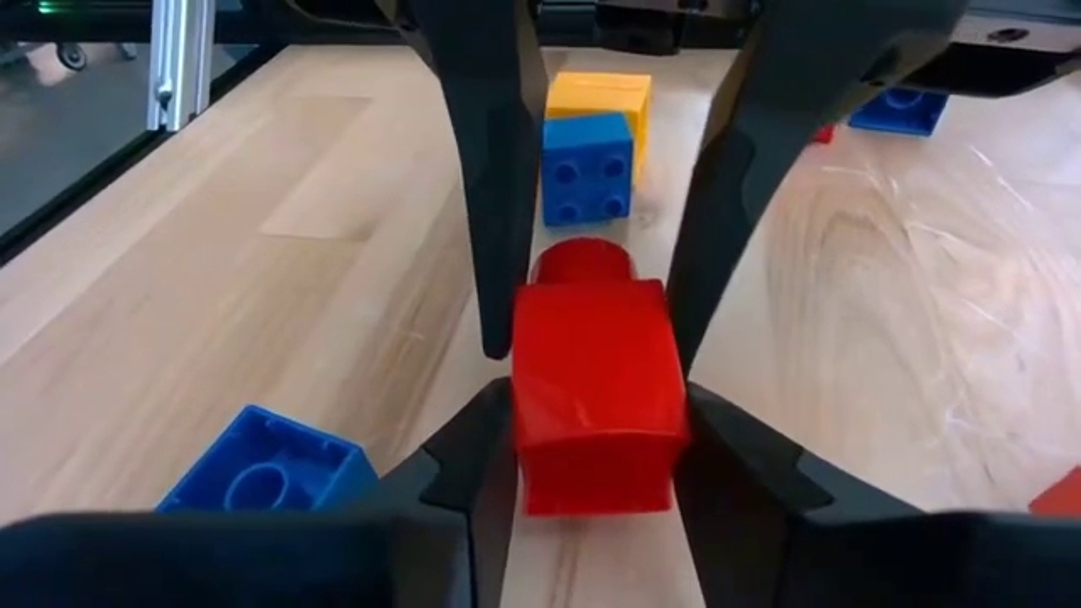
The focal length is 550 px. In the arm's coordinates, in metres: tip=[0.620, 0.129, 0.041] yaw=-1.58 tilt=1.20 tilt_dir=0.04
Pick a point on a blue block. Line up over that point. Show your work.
Blue block: at (588, 169)
Spot straight below the gripper: (596, 399)
Gap right in the picture ≈ 0.004 m
Gap up in the picture ≈ 0.099 m
Picture right, in the arm's axes = (cos(yaw), sin(yaw)) = (cos(-1.58), sin(-1.58)) = (-0.009, -1.000)
Picture up, in the arm's axes = (-sin(yaw), cos(yaw)) = (1.000, -0.009)
Move = gap right * picture right + gap up * picture up = 0.004 * (-0.009, -1.000) + 0.099 * (1.000, -0.009) = (0.099, -0.005) m
Target = tip + move = (0.620, 0.129) + (0.099, -0.005) = (0.719, 0.124) m
Length of the move = sqrt(0.099^2 + (-0.005)^2) = 0.099 m
Lined up before the move (within 0.02 m)? 0.099 >= 0.02, so no
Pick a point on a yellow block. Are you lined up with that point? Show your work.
Yellow block: at (595, 97)
Spot straight below the gripper: (596, 399)
Gap right in the picture ≈ 0.009 m
Gap up in the picture ≈ 0.133 m
Picture right, in the arm's axes = (cos(yaw), sin(yaw)) = (cos(-1.58), sin(-1.58)) = (-0.009, -1.000)
Picture up, in the arm's axes = (-sin(yaw), cos(yaw)) = (1.000, -0.009)
Move = gap right * picture right + gap up * picture up = 0.009 * (-0.009, -1.000) + 0.133 * (1.000, -0.009) = (0.133, -0.010) m
Target = tip + move = (0.620, 0.129) + (0.133, -0.010) = (0.753, 0.119) m
Length of the move = sqrt(0.133^2 + (-0.010)^2) = 0.133 m
Lined up (within 0.02 m)? 0.133 >= 0.02, so no
